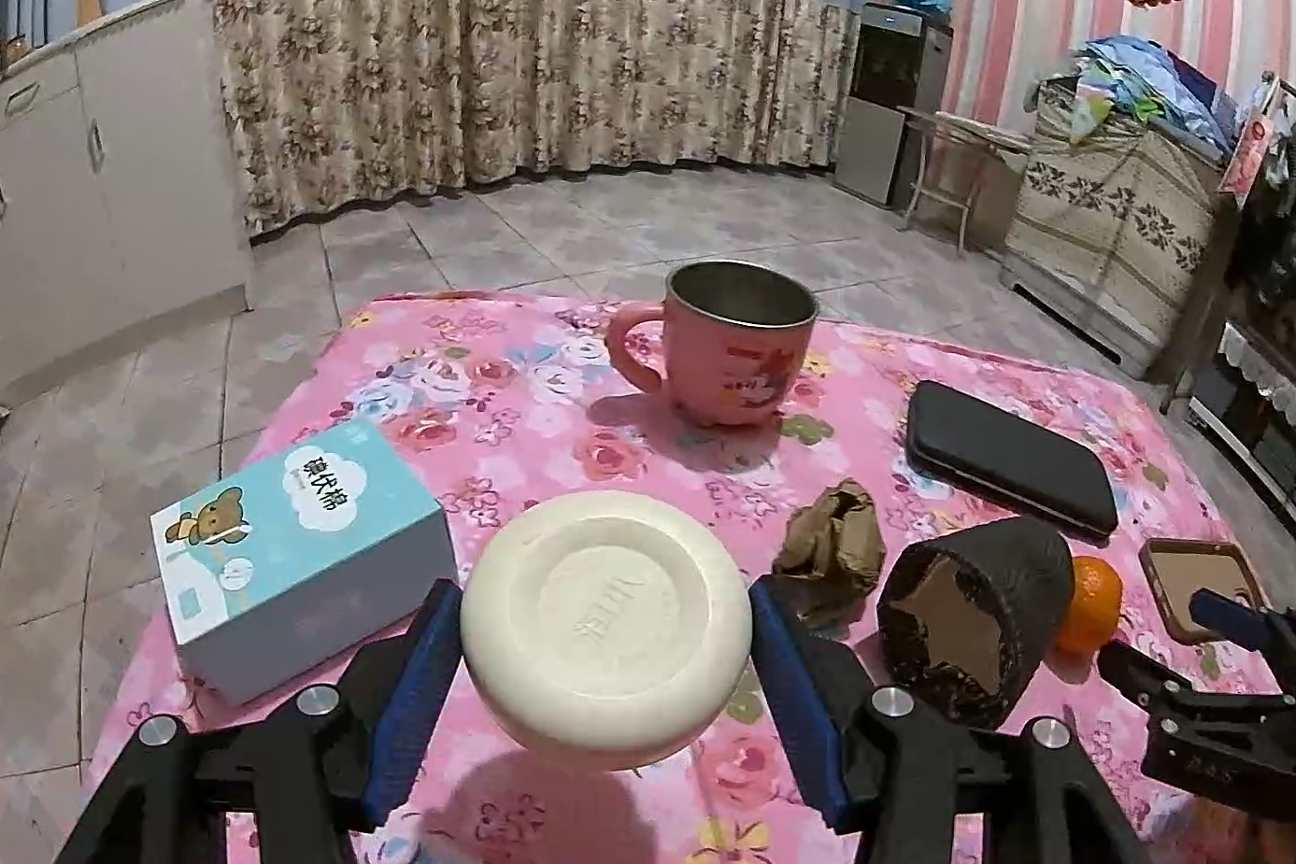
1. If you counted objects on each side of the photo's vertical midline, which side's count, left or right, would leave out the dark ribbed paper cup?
left
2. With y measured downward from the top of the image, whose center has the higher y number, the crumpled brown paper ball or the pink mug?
the crumpled brown paper ball
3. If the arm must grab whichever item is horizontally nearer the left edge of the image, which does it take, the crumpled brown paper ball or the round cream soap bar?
the round cream soap bar
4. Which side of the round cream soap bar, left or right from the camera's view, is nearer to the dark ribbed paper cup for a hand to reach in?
right
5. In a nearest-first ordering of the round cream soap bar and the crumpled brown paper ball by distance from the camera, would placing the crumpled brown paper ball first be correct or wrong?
wrong
